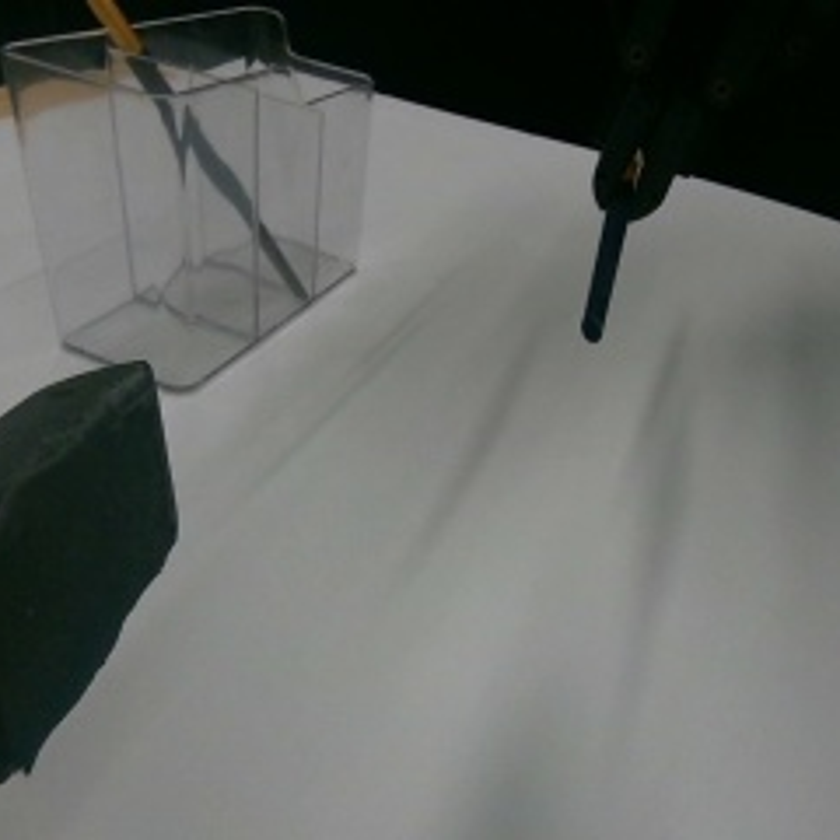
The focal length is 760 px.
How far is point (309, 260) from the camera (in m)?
0.310
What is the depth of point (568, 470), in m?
0.267
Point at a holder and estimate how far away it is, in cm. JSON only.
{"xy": [190, 194], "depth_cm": 23.4}
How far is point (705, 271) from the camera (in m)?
0.419
